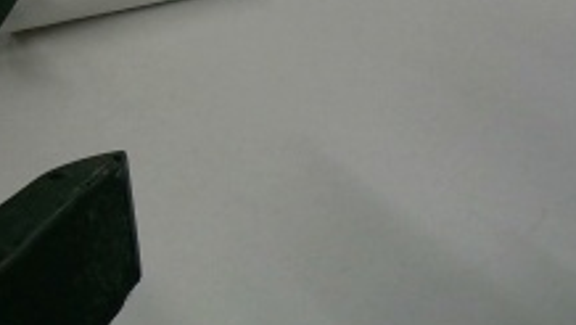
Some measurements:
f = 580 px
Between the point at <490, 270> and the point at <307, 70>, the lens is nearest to the point at <490, 270>.
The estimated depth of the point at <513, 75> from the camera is 15.5 centimeters.
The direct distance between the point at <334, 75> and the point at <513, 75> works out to 5.2 centimeters.
